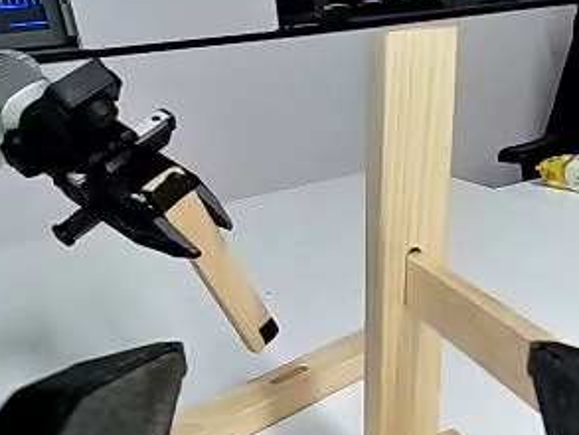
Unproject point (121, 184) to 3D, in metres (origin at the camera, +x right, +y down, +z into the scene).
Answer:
(-0.099, -0.017, 0.389)

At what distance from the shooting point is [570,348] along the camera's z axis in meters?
0.09

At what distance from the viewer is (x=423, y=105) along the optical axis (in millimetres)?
268

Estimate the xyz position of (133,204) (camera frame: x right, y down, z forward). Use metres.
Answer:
(-0.091, -0.005, 0.379)

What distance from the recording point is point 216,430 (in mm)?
373

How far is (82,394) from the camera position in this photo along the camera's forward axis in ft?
0.25

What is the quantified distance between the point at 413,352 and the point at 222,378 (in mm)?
220

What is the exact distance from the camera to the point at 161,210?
14.69 inches

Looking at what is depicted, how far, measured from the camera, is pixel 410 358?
280 millimetres

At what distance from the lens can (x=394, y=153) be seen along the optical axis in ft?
0.88

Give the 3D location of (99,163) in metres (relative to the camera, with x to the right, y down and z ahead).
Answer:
(-0.109, -0.029, 0.383)

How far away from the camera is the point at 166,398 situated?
0.10 meters

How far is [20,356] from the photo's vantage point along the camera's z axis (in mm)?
546
